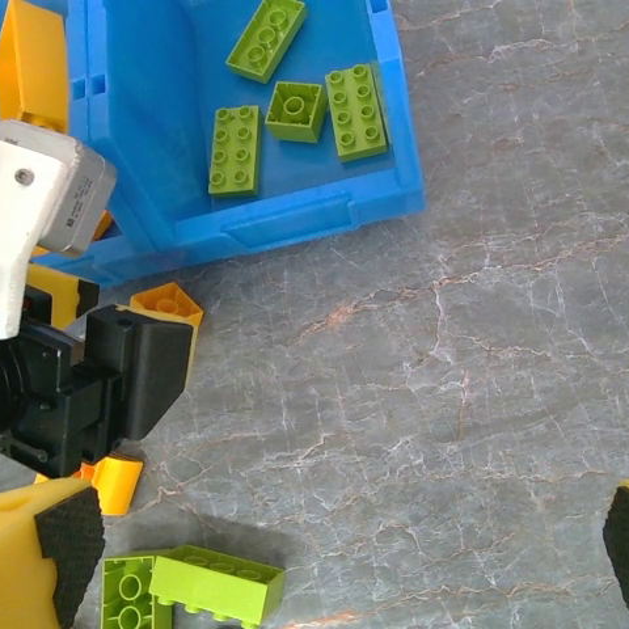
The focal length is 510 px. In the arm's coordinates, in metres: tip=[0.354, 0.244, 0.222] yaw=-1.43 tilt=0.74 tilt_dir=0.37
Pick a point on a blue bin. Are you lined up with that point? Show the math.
Blue bin: pixel (152, 79)
Spot straight below the gripper: (427, 467)
Error right in the image: about -0.147 m
Error up in the image: about 0.220 m
Image right, in the arm's axes = (cos(yaw), sin(yaw)) = (cos(-1.43), sin(-1.43)) = (0.140, -0.990)
Image up, in the arm's axes = (-sin(yaw), cos(yaw)) = (0.990, 0.140)
Move = error right * image right + error up * image up = -0.147 * (0.140, -0.990) + 0.220 * (0.990, 0.140) = (0.197, 0.176) m
Target = tip + move = (0.354, 0.244) + (0.197, 0.176) = (0.551, 0.420) m
Distance to move = sqrt(0.197^2 + 0.176^2) = 0.264 m
Lined up (within 0.02 m)? 0.264 >= 0.02, so no
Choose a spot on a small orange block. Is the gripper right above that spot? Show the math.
Small orange block: pixel (167, 300)
Spot straight below the gripper: (427, 467)
Error right in the image: about -0.158 m
Error up in the image: about 0.100 m
Image right, in the arm's axes = (cos(yaw), sin(yaw)) = (cos(-1.43), sin(-1.43)) = (0.140, -0.990)
Image up, in the arm's axes = (-sin(yaw), cos(yaw)) = (0.990, 0.140)
Move = error right * image right + error up * image up = -0.158 * (0.140, -0.990) + 0.100 * (0.990, 0.140) = (0.077, 0.170) m
Target = tip + move = (0.354, 0.244) + (0.077, 0.170) = (0.431, 0.414) m
Distance to move = sqrt(0.077^2 + 0.170^2) = 0.187 m
Lined up (within 0.02 m)? 0.187 >= 0.02, so no
